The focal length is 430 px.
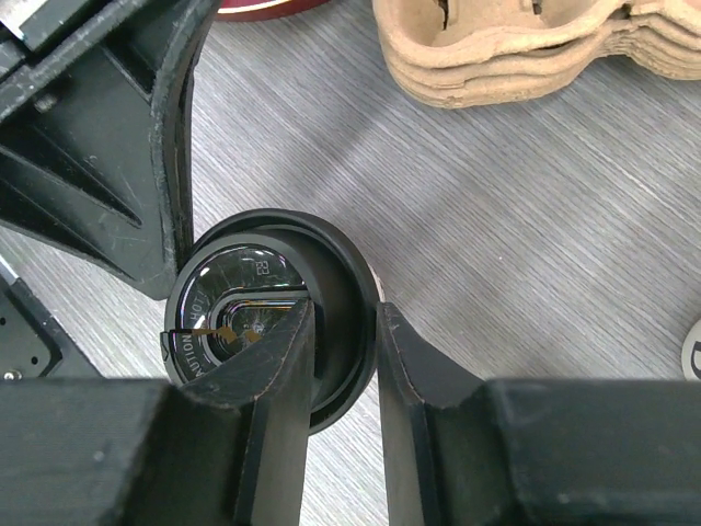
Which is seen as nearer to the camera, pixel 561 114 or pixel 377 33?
pixel 561 114

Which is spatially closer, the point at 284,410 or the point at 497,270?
the point at 284,410

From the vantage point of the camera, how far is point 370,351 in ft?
0.493

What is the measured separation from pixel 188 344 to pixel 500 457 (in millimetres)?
141

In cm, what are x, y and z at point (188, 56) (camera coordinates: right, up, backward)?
(-4.3, 5.4, -11.1)

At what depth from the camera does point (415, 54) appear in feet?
0.603

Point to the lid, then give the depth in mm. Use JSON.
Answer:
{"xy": [329, 253], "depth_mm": 154}

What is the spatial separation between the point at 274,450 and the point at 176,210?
0.101 m

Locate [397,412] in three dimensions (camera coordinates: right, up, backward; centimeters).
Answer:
(0.8, -2.8, -7.9)

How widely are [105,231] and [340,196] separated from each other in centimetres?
15.2

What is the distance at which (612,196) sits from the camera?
0.238m

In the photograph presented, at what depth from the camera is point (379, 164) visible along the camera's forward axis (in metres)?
0.267

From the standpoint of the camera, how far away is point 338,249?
154 millimetres

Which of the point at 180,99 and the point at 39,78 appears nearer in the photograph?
the point at 39,78

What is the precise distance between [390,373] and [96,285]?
0.295 meters

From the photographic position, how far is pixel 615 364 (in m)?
0.238

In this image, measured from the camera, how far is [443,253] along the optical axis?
0.258 metres

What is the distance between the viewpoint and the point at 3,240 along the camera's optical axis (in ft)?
1.081
